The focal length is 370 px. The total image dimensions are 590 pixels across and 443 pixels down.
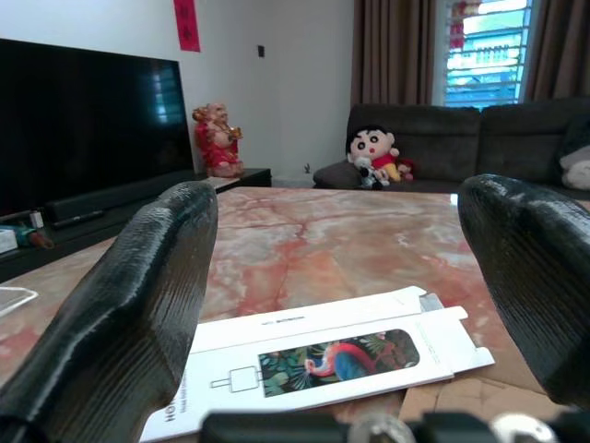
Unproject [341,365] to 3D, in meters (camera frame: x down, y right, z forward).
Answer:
(0.121, 0.038, 0.303)

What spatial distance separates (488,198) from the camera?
0.085 metres

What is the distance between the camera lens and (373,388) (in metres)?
0.286

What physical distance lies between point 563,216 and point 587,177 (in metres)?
2.046

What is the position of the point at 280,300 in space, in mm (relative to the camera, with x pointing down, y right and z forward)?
(102, -16, 450)

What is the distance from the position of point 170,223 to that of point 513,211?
0.222 feet

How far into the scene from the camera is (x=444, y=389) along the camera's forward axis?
0.289 metres

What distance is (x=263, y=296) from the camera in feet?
1.518

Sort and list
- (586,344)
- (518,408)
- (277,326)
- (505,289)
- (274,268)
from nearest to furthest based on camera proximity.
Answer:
(586,344) < (505,289) < (518,408) < (277,326) < (274,268)

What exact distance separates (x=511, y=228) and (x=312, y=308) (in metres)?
0.311

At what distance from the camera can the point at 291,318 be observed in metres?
0.357

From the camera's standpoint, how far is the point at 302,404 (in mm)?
275

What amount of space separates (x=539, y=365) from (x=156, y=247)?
0.077 meters

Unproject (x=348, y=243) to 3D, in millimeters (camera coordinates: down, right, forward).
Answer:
(46, 88, 617)

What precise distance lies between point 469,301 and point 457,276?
6.3 cm

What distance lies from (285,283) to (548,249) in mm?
438

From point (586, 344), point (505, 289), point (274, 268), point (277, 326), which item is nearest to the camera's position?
point (586, 344)

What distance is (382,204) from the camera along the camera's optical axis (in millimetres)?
841

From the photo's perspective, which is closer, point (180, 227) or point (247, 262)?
point (180, 227)

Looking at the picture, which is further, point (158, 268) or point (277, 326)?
point (277, 326)

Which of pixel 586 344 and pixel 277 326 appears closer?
pixel 586 344

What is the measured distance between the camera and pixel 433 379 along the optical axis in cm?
29.5

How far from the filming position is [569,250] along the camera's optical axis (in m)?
0.062
